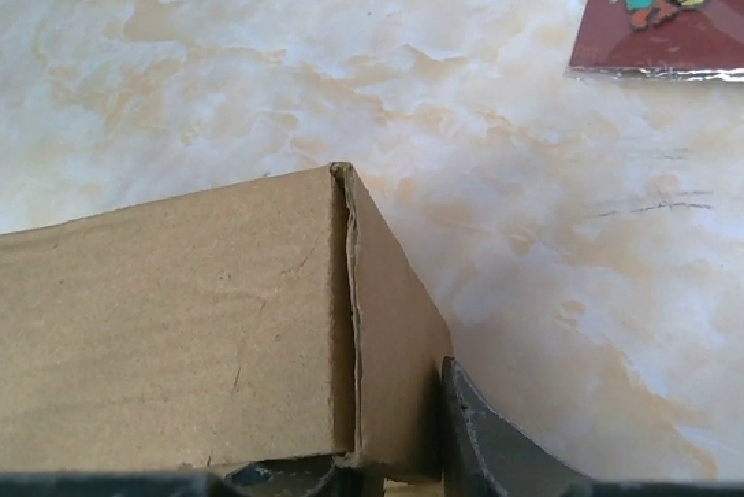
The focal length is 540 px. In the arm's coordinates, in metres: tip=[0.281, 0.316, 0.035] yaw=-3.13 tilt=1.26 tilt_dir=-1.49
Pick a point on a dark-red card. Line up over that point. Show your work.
Dark-red card: at (692, 23)
Spot straight below the gripper: (416, 374)
Gap right in the image: about 0.092 m
Gap up in the image: about 0.117 m
Image right, in the arm's axes = (cos(yaw), sin(yaw)) = (cos(-3.13), sin(-3.13)) = (-1.000, -0.012)
Image up, in the arm's axes = (-sin(yaw), cos(yaw)) = (0.012, -1.000)
Move = gap right * image right + gap up * image up = 0.092 * (-1.000, -0.012) + 0.117 * (0.012, -1.000) = (-0.091, -0.118) m
New position = tip + move = (0.281, 0.316) + (-0.091, -0.118) = (0.190, 0.198) m
Length of the move = sqrt((-0.091)^2 + (-0.118)^2) = 0.149 m
Lined up before the move (within 0.02 m)? 0.149 >= 0.02, so no
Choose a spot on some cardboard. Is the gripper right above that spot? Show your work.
Cardboard: at (252, 321)
Spot straight below the gripper: (416, 374)
Gap right in the image: about -0.012 m
Gap up in the image: about -0.007 m (as if seen from straight overhead; perspective puts the point's pixel above the landing spot)
Image right, in the arm's axes = (cos(yaw), sin(yaw)) = (cos(-3.13), sin(-3.13)) = (-1.000, -0.012)
Image up, in the arm's axes = (-sin(yaw), cos(yaw)) = (0.012, -1.000)
Move = gap right * image right + gap up * image up = -0.012 * (-1.000, -0.012) + (-0.007) * (0.012, -1.000) = (0.012, 0.007) m
New position = tip + move = (0.281, 0.316) + (0.012, 0.007) = (0.293, 0.323) m
Length of the move = sqrt(0.012^2 + 0.007^2) = 0.014 m
Lined up (within 0.02 m)? 0.014 < 0.02, so yes
